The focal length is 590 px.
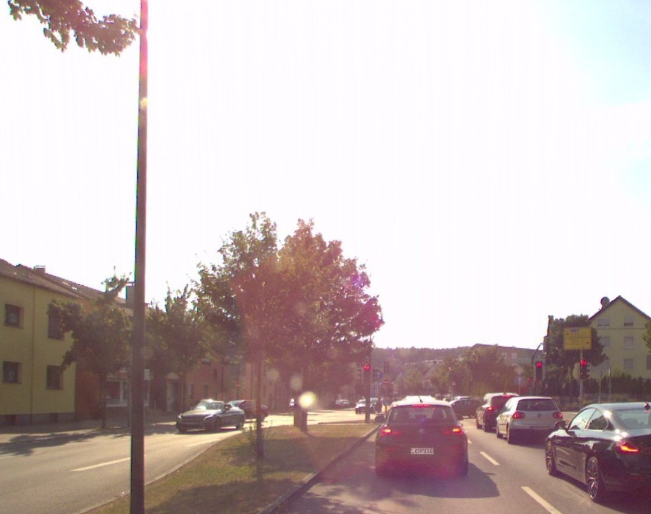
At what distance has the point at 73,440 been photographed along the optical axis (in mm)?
23189

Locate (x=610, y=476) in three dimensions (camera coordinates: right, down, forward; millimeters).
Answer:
(3611, 2693, 6703)

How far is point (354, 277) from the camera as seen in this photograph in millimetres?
23673

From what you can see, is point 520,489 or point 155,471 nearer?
point 520,489

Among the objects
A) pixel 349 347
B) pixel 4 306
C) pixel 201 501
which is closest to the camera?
pixel 201 501

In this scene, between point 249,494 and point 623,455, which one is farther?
point 249,494

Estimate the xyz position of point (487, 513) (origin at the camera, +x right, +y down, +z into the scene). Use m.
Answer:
(2.06, 3.18, 6.84)

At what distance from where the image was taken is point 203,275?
12420 mm

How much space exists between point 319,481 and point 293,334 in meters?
3.27

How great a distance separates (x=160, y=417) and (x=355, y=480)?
3656 centimetres

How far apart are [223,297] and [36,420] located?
79.4ft

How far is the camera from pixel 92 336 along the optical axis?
2803cm

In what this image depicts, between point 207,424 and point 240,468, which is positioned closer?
point 240,468

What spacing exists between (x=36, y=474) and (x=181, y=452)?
4.53 metres

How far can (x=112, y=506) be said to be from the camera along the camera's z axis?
746 centimetres

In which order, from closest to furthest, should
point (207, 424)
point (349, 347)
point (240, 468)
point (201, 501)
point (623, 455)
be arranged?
point (623, 455) < point (201, 501) < point (240, 468) < point (349, 347) < point (207, 424)

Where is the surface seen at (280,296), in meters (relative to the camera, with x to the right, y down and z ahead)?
(-0.86, 0.84, 12.31)

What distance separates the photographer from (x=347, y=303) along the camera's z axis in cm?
2357

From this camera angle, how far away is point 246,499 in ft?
24.8

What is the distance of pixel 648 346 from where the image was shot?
195ft

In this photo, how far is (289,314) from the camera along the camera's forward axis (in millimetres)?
12454

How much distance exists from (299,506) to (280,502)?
14.8 inches

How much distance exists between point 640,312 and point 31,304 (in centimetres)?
6558
